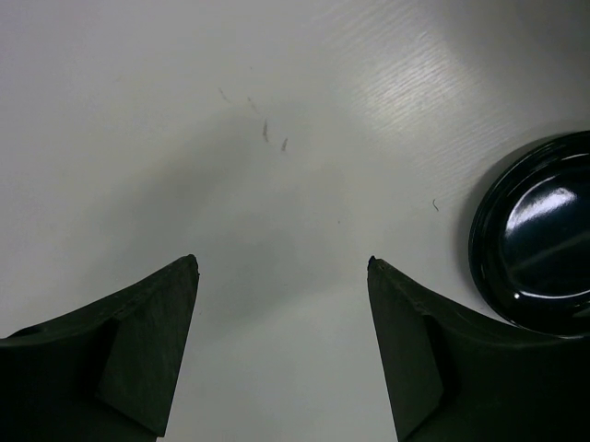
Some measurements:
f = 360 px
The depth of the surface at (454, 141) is 10.0 inches.
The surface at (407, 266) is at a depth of 11.1 inches.
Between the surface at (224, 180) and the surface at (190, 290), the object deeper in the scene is the surface at (224, 180).
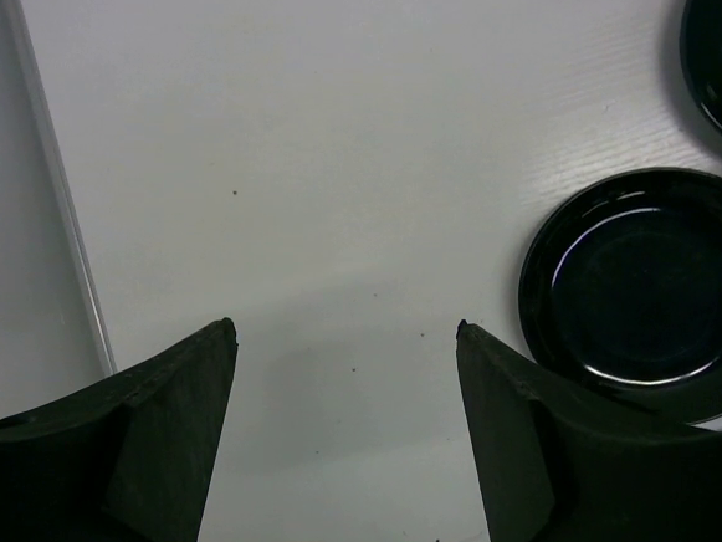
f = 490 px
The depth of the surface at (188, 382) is 4.2 inches.
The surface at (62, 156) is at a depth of 15.2 inches.
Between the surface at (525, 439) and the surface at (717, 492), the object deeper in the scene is the surface at (525, 439).
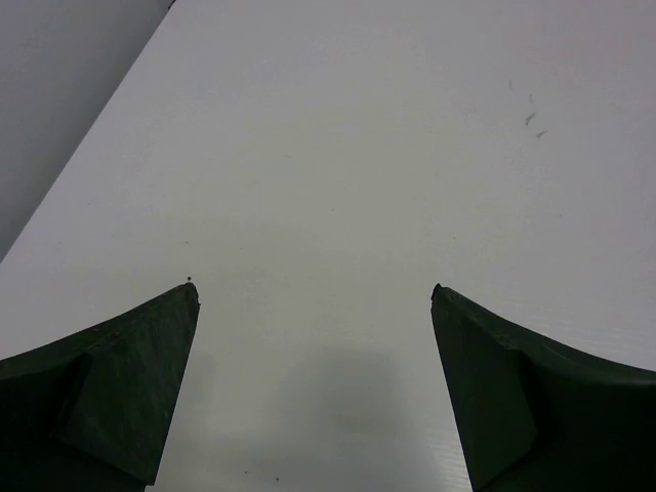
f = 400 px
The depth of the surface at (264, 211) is 10.7 inches.
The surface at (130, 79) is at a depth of 14.5 inches.
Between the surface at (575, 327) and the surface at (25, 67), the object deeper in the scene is the surface at (25, 67).
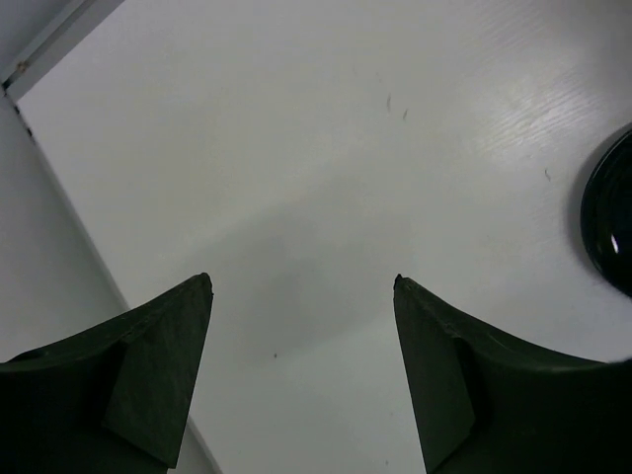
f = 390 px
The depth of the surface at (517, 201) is 12.1 inches.
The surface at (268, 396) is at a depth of 16.0 inches.
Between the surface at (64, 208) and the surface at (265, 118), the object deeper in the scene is the surface at (64, 208).
